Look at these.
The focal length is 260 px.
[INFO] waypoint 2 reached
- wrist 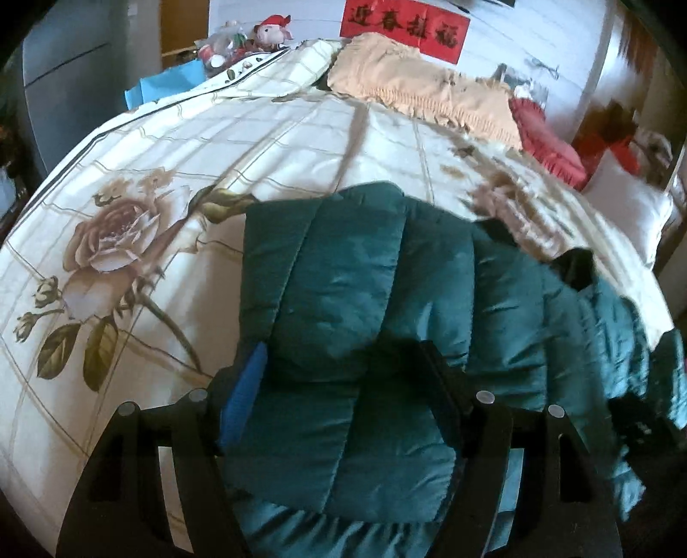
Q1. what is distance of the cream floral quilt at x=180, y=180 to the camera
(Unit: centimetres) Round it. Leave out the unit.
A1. 25

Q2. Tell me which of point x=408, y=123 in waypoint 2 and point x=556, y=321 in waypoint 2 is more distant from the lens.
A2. point x=408, y=123 in waypoint 2

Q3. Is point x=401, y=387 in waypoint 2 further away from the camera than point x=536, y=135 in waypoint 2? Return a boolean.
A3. False

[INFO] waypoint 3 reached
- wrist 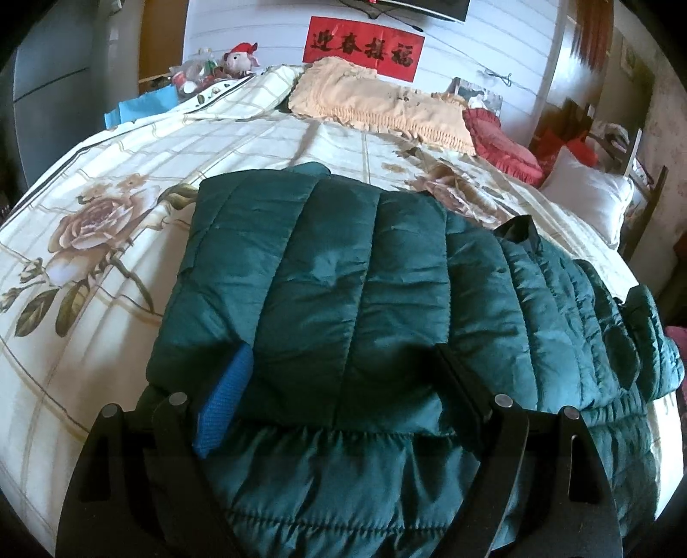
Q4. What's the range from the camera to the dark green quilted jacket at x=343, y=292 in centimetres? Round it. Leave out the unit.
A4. 12

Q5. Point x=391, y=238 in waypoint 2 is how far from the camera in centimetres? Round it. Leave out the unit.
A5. 14

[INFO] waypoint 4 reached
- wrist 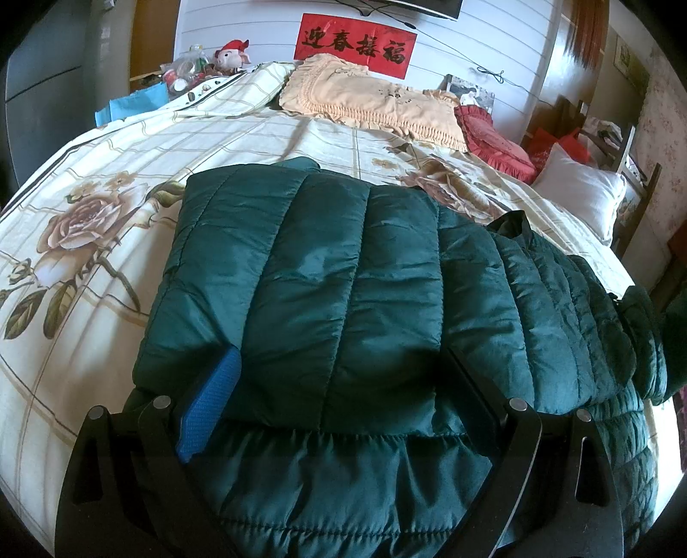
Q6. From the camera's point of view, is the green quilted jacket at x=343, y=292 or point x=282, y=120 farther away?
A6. point x=282, y=120

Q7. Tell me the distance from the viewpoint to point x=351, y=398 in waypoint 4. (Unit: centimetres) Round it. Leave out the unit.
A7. 10

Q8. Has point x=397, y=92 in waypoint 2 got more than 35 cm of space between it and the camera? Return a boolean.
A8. True

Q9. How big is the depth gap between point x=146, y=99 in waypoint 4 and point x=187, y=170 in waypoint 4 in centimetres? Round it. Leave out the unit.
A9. 25

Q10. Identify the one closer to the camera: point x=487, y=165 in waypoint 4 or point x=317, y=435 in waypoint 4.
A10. point x=317, y=435 in waypoint 4

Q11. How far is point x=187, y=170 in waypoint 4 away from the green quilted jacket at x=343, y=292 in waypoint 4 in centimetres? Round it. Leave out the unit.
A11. 29

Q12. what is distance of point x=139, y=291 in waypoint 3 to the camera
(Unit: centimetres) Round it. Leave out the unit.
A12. 16

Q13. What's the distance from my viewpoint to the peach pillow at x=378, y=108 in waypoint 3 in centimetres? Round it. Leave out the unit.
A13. 73

